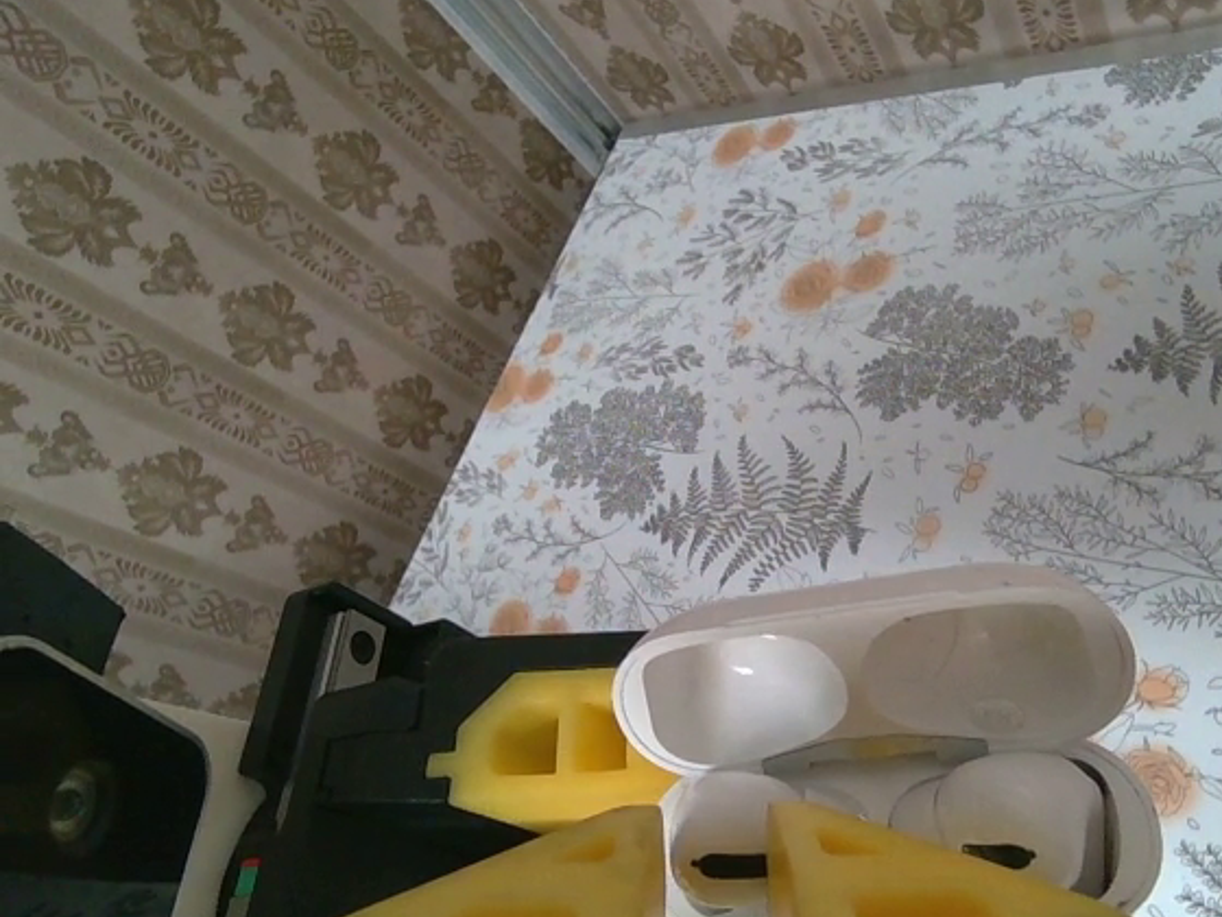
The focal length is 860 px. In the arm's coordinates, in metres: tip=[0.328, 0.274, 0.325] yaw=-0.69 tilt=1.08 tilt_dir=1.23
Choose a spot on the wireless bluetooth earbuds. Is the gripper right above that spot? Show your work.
Wireless bluetooth earbuds: pixel (738, 835)
Going straight down, the gripper lands at: (754, 852)
Gap right in the picture: about -0.002 m
Gap up in the picture: about 0.002 m
Picture right, in the arm's axes = (cos(yaw), sin(yaw)) = (cos(-0.69), sin(-0.69)) = (0.771, -0.637)
Picture up, in the arm's axes = (-sin(yaw), cos(yaw)) = (0.637, 0.771)
Move = gap right * picture right + gap up * picture up = -0.002 * (0.771, -0.637) + 0.002 * (0.637, 0.771) = (0.000, 0.003) m
New position = tip + move = (0.328, 0.274) + (0.000, 0.003) = (0.328, 0.277) m
Length of the move = sqrt(0.000^2 + 0.003^2) = 0.003 m
Lined up (within 0.02 m)? 0.003 < 0.02, so yes
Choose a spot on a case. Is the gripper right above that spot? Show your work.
Case: pixel (873, 671)
Going straight down, the gripper lands at: (754, 852)
Gap right in the picture: about 0.018 m
Gap up in the picture: about 0.017 m
Picture right, in the arm's axes = (cos(yaw), sin(yaw)) = (cos(-0.69), sin(-0.69)) = (0.771, -0.637)
Picture up, in the arm's axes = (-sin(yaw), cos(yaw)) = (0.637, 0.771)
Move = gap right * picture right + gap up * picture up = 0.018 * (0.771, -0.637) + 0.017 * (0.637, 0.771) = (0.025, 0.002) m
New position = tip + move = (0.328, 0.274) + (0.025, 0.002) = (0.353, 0.276) m
Length of the move = sqrt(0.025^2 + 0.002^2) = 0.025 m
Lined up (within 0.02 m)? 0.025 >= 0.02, so no
